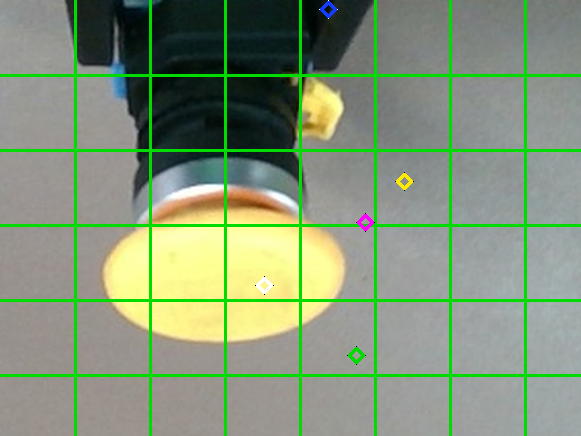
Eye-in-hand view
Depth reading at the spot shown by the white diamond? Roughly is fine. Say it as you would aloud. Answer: Thirteen centimetres.
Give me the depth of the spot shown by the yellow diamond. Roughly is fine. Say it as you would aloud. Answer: Twenty-six centimetres.
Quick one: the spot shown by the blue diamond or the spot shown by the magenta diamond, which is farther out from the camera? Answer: The spot shown by the magenta diamond.
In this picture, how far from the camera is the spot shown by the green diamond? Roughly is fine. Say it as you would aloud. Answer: Twenty-eight centimetres.
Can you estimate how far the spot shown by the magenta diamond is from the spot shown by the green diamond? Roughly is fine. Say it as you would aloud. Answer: Five centimetres.
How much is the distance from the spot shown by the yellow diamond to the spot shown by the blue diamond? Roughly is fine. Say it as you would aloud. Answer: Twelve centimetres.
